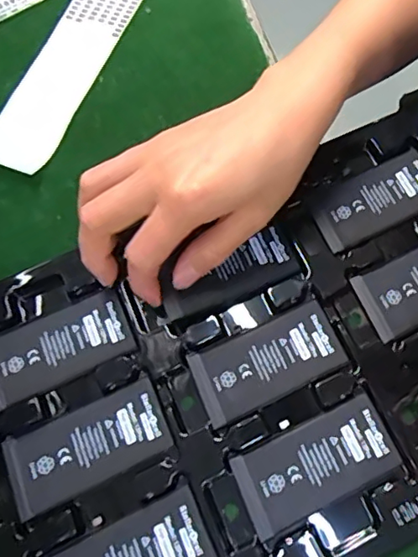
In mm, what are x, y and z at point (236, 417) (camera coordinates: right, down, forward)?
(17, 77, 312)

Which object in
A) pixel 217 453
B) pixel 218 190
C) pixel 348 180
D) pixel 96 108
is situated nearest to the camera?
pixel 218 190

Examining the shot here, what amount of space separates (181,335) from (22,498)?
117 millimetres

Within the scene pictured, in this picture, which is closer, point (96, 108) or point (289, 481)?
point (289, 481)

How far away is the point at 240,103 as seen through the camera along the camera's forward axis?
0.310m

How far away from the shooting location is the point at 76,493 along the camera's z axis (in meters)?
0.311

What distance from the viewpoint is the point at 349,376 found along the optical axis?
1.014 feet

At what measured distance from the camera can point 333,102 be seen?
11.73 inches

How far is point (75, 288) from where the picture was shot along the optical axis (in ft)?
1.140

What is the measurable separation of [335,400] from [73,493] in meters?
0.149

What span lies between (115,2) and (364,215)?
0.267 meters

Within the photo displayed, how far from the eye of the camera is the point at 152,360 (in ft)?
1.072

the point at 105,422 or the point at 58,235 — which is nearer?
the point at 105,422

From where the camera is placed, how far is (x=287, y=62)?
318 mm

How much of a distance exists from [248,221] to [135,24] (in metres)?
0.223

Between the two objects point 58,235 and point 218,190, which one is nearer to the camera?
point 218,190

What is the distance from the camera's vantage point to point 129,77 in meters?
0.399

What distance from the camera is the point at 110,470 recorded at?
1.027ft

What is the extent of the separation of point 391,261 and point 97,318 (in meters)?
0.183

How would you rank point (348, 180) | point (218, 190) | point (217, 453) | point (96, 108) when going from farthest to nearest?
point (96, 108), point (348, 180), point (217, 453), point (218, 190)

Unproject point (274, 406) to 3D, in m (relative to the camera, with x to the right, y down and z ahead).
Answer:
(0.039, 0.071, 0.312)

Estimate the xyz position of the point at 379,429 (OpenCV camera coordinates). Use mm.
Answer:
(96, 83, 299)
